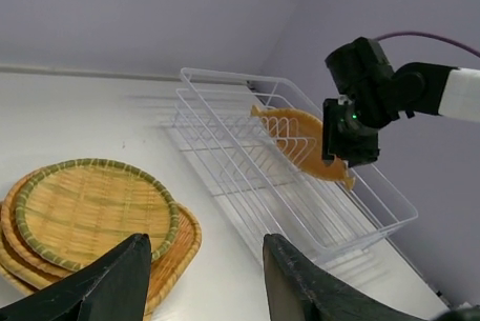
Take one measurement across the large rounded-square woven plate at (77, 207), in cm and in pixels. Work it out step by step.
True size ≈ 17.7 cm
Edges: (15, 223), (174, 202)
Apparent size = sqrt((174 - 15)^2 + (223 - 202)^2) = 160 px
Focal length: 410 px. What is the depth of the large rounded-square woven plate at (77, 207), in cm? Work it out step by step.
Distance from the camera = focal length * true size / apparent size = 410 * 17.7 / 160 = 45.4 cm
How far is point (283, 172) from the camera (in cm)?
84.3
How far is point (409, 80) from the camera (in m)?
0.501
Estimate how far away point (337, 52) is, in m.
0.553
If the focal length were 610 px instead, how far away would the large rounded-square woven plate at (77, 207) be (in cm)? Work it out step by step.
Distance from the camera = focal length * true size / apparent size = 610 * 17.7 / 160 = 67.5 cm
